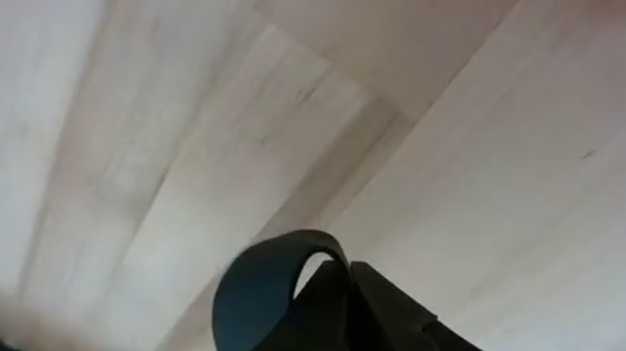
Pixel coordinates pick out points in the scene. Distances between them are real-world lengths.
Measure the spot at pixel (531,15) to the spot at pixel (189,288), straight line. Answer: Approximately 12.1 cm.
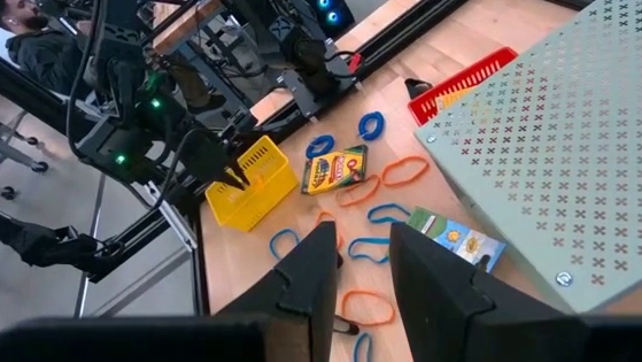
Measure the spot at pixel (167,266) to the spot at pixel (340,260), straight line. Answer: Approximately 191.4 cm.
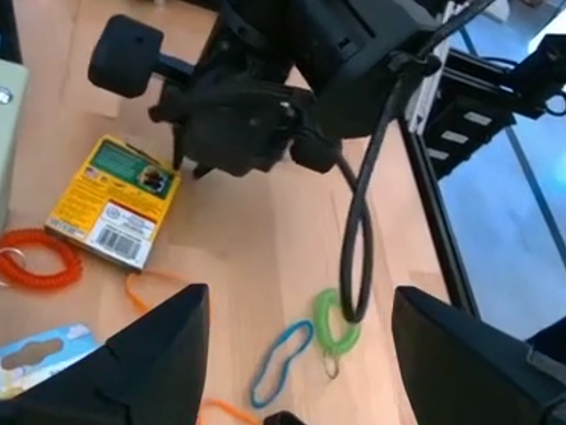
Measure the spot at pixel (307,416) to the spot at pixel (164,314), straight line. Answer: Approximately 29.8 cm.
